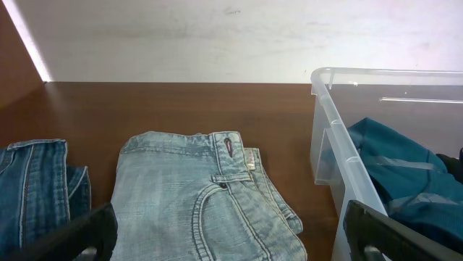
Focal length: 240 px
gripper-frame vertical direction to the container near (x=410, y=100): down
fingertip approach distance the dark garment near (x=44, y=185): 13.8 cm
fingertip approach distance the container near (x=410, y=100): 23.5 cm
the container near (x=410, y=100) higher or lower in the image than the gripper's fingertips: higher
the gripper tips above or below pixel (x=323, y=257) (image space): above
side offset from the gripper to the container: 24.5 cm to the right
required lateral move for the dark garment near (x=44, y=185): left
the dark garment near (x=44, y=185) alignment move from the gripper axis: 21.2 cm to the left and 9.8 cm down
